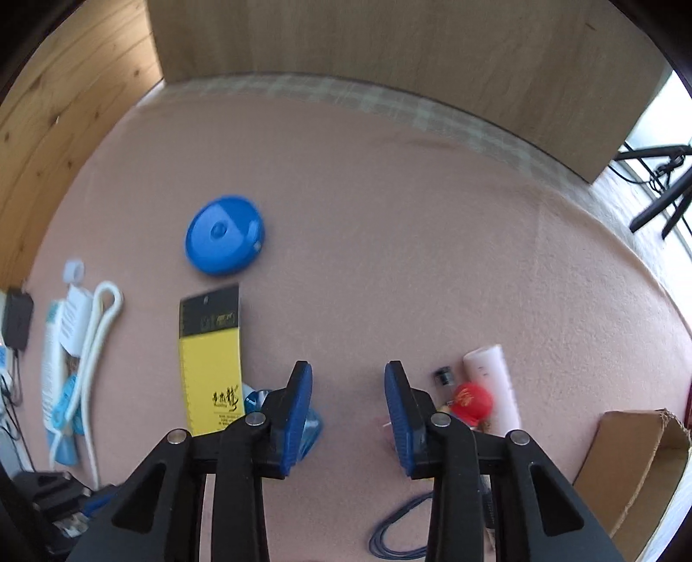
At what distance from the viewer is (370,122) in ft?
0.558

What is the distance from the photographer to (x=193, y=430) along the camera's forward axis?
0.110 metres

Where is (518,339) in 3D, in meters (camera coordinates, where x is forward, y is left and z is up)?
(0.133, -0.101, -0.024)

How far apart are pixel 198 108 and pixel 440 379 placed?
1.008 feet

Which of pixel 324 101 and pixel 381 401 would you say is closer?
pixel 381 401

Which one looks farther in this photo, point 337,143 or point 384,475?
point 337,143

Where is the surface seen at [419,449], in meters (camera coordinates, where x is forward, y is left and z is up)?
(0.067, -0.021, -0.044)

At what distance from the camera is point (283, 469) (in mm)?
62

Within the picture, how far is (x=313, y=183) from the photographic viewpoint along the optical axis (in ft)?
0.512

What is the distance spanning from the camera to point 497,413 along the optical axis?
0.107 m

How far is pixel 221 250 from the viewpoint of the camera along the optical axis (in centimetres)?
12.9

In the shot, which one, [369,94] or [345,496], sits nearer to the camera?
[345,496]

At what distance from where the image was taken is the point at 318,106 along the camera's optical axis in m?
0.176

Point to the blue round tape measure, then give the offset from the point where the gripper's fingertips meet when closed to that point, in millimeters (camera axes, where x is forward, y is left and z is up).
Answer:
(225, 235), offset (2, 67, 70)

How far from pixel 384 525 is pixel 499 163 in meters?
0.259

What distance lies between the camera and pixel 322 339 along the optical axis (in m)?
0.135

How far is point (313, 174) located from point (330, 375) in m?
0.123

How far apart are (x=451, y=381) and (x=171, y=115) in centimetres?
34.3

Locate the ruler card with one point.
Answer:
(212,363)
